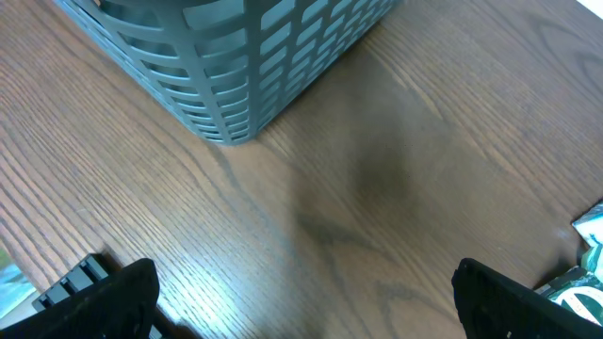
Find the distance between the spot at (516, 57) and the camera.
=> 433 mm
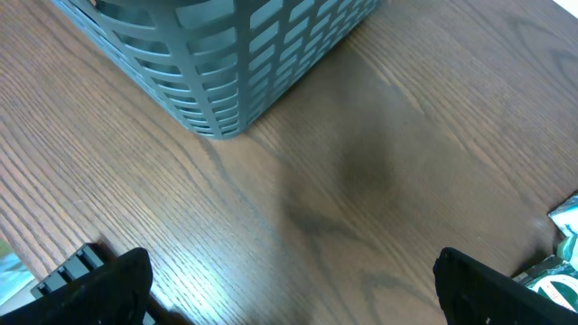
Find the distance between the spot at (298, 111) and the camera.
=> 372 mm
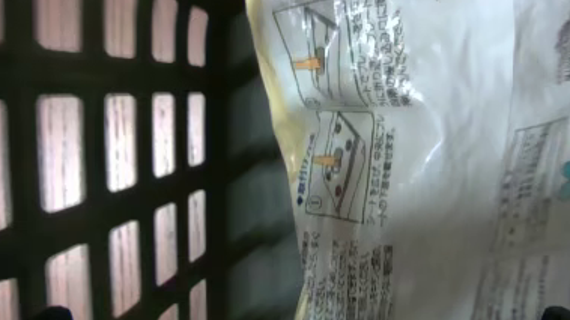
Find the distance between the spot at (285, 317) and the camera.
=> 205 mm
